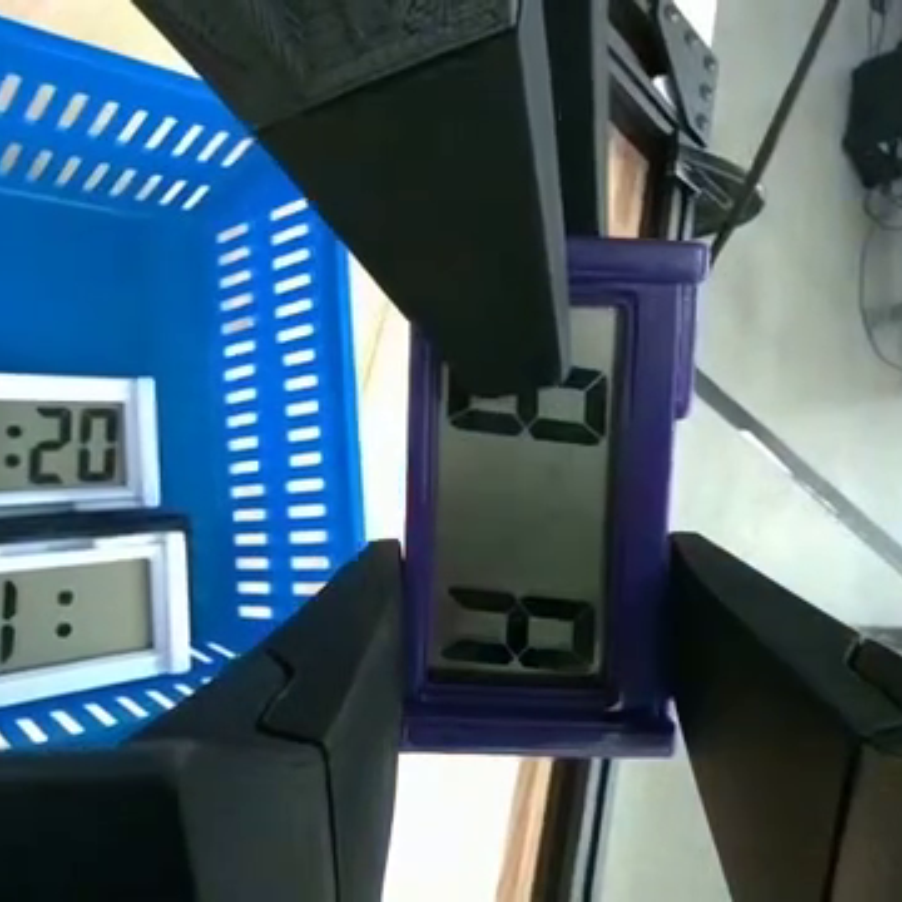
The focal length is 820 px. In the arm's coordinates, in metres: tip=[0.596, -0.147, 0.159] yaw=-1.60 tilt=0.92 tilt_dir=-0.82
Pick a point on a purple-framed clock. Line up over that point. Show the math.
Purple-framed clock: pixel (539, 542)
Going straight down, the gripper lands at: (557, 587)
Error right in the image ≈ -0.011 m
Error up in the image ≈ 0.005 m
Image right, in the arm's axes = (cos(yaw), sin(yaw)) = (cos(-1.60), sin(-1.60)) = (-0.029, -1.000)
Image up, in the arm's axes = (-sin(yaw), cos(yaw)) = (1.000, -0.029)
Move = error right * image right + error up * image up = -0.011 * (-0.029, -1.000) + 0.005 * (1.000, -0.029) = (0.005, 0.011) m
Target = tip + move = (0.596, -0.147) + (0.005, 0.011) = (0.601, -0.136) m
Distance to move = sqrt(0.005^2 + 0.011^2) = 0.012 m
Lined up before moving (within 0.02 m)? 0.012 < 0.02, so yes
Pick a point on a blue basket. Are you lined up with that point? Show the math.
Blue basket: pixel (78, 281)
Going straight down, the gripper lands at: (557, 587)
Error right in the image ≈ -0.023 m
Error up in the image ≈ 0.089 m
Image right, in the arm's axes = (cos(yaw), sin(yaw)) = (cos(-1.60), sin(-1.60)) = (-0.029, -1.000)
Image up, in the arm's axes = (-sin(yaw), cos(yaw)) = (1.000, -0.029)
Move = error right * image right + error up * image up = -0.023 * (-0.029, -1.000) + 0.089 * (1.000, -0.029) = (0.090, 0.020) m
Target = tip + move = (0.596, -0.147) + (0.090, 0.020) = (0.686, -0.127) m
Distance to move = sqrt(0.090^2 + 0.020^2) = 0.092 m
Lined up (within 0.02 m)? 0.092 >= 0.02, so no
